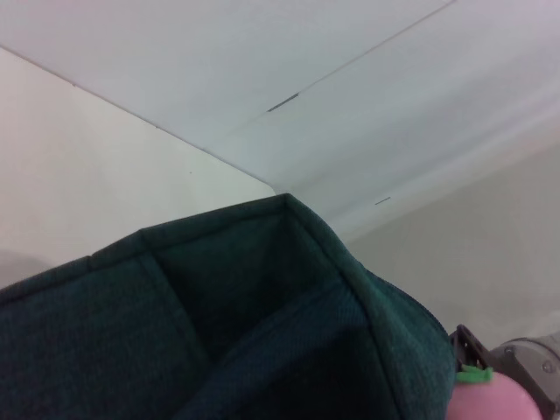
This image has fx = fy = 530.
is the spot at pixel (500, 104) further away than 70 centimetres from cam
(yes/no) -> yes
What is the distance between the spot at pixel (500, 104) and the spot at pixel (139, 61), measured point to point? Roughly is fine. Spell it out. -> seventy centimetres
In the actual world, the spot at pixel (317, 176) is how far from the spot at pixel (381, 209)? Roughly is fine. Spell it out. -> forty-eight centimetres
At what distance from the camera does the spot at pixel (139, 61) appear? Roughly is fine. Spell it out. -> forty-eight centimetres
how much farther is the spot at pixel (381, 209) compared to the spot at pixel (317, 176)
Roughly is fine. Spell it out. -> forty-three centimetres
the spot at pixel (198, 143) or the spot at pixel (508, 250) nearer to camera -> the spot at pixel (198, 143)
